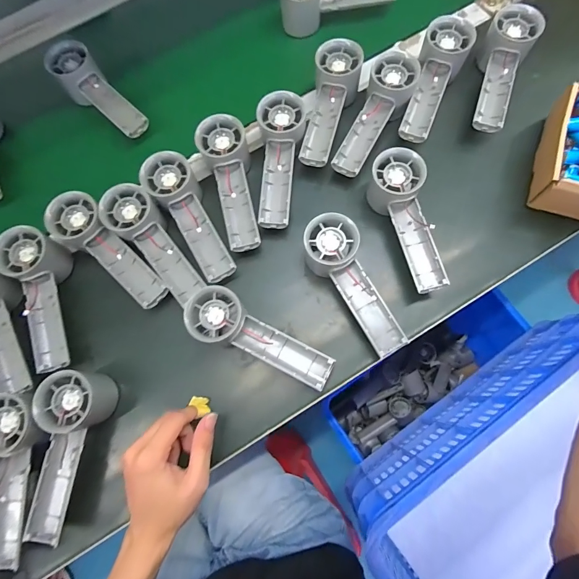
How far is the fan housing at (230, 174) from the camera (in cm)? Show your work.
Endpoints: (212, 115), (256, 248)
True size ≈ 16.3 cm
Size in pixels = √((256 - 212)² + (248 - 115)²) = 140 px
Focal length ≈ 360 px
Distance from the camera = focal length × true size / size in pixels = 360 × 16.3 / 140 = 41.9 cm
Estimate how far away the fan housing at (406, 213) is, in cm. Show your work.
Endpoints: (391, 147), (420, 294)
True size ≈ 16.4 cm
Size in pixels = √((420 - 391)² + (294 - 147)²) = 150 px
Distance from the camera = focal length × true size / size in pixels = 360 × 16.4 / 150 = 39.4 cm
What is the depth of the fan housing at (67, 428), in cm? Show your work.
Endpoints: (95, 373), (24, 542)
True size ≈ 18.5 cm
Size in pixels = √((95 - 24)² + (542 - 373)²) = 183 px
Distance from the camera = focal length × true size / size in pixels = 360 × 18.5 / 183 = 36.4 cm
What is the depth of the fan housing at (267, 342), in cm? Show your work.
Endpoints: (185, 303), (334, 365)
True size ≈ 17.1 cm
Size in pixels = √((334 - 185)² + (365 - 303)²) = 161 px
Distance from the camera = focal length × true size / size in pixels = 360 × 17.1 / 161 = 38.2 cm
